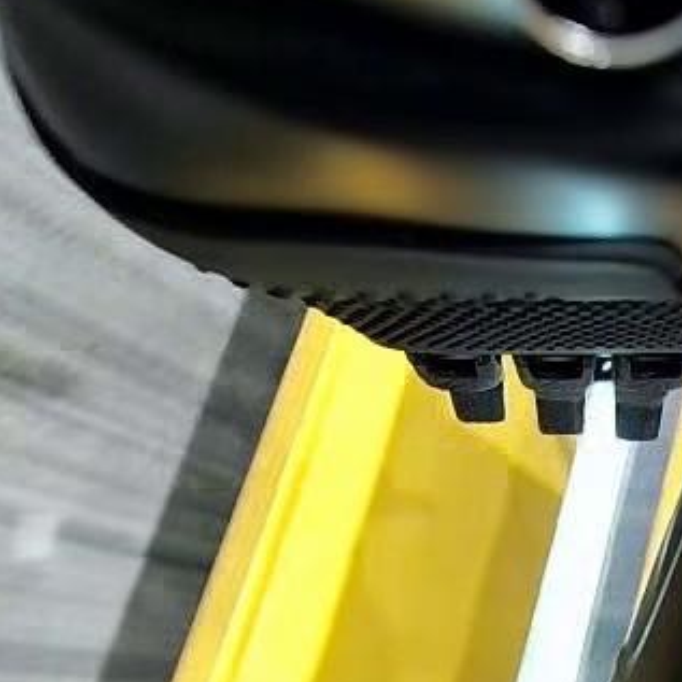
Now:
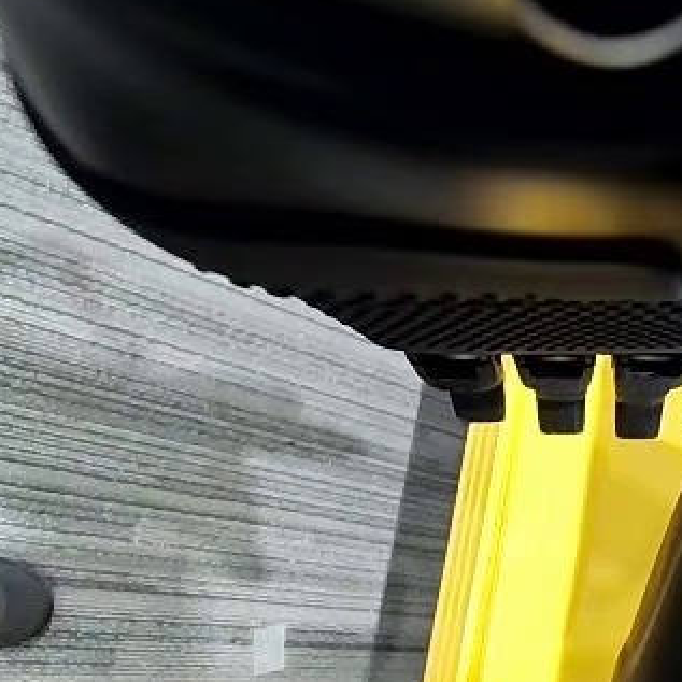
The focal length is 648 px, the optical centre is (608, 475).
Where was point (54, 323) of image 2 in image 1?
out of view
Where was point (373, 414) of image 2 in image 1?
[179, 336]
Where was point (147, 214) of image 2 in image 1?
on the gripper
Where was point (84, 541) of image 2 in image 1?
out of view
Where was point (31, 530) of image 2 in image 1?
out of view
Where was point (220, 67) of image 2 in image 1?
on the gripper
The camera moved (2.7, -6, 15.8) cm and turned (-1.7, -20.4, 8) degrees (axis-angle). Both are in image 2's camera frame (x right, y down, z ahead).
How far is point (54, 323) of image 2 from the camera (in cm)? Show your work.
Match in image 1: out of view, so can't triangulate
Depth by eye ≈ 47.3 cm
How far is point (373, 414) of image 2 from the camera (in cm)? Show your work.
Match in image 1: (179, 336)
Lens distortion: small
Without the rotation = (179, 336) rotated by (1.7, 20.4, -8) degrees = (442, 376)
Parallax in x = 442 - 373 = 69 px
Pixels from centre = 442 - 608 = -166 px
Depth = (focal length * move right - pixels from centre * move ahead) / parallax = (648 * 2.7 - (-166) * 15.8) / 69 = (1749.6 - (-2622.8)) / 69 = 4372.4 / 69 = 63.4 cm
